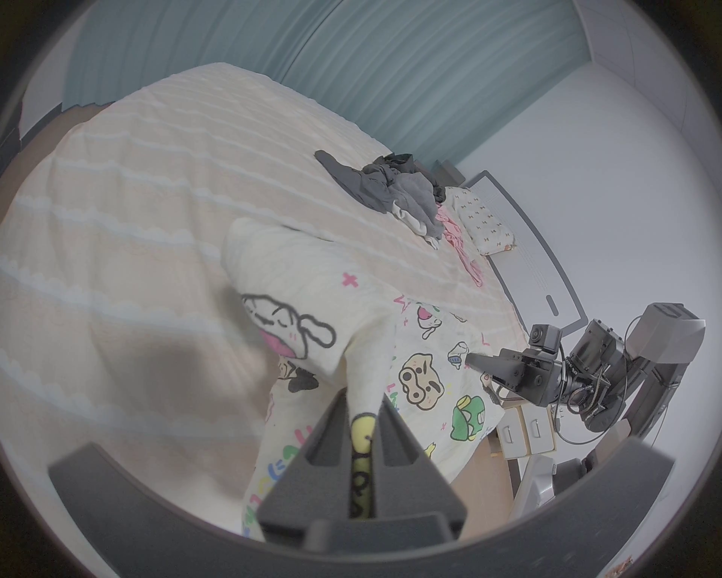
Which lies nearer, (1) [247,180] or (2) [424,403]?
(2) [424,403]

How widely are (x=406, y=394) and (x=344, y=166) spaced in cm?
44.9

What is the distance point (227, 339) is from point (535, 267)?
1.658 m

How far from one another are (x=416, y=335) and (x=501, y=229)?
152.7cm

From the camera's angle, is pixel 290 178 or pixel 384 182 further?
pixel 384 182

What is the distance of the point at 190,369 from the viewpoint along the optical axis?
0.348 feet

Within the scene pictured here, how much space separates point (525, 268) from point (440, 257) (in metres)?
1.106

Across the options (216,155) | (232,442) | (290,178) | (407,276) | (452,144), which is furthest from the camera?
(452,144)

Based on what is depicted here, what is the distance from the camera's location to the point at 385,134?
1.278 m

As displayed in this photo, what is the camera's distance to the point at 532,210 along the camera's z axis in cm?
112.5

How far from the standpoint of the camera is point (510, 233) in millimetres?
1197

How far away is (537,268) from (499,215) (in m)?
0.517

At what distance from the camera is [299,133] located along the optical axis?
408mm

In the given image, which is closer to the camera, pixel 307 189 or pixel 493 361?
pixel 493 361

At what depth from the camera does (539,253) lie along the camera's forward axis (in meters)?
1.070

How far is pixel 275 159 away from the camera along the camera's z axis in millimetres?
292

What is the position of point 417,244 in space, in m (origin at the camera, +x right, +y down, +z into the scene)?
(0.149, -0.115, 0.488)

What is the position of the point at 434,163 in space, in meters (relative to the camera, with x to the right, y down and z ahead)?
(0.737, -1.253, 1.665)

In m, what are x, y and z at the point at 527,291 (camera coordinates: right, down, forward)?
(1.189, 0.018, 1.118)

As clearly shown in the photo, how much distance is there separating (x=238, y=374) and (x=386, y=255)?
11.67 inches

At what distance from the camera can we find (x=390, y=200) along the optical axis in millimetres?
429

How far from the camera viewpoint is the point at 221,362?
12.3 cm

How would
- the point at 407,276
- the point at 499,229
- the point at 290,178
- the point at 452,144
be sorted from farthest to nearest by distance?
1. the point at 452,144
2. the point at 499,229
3. the point at 407,276
4. the point at 290,178
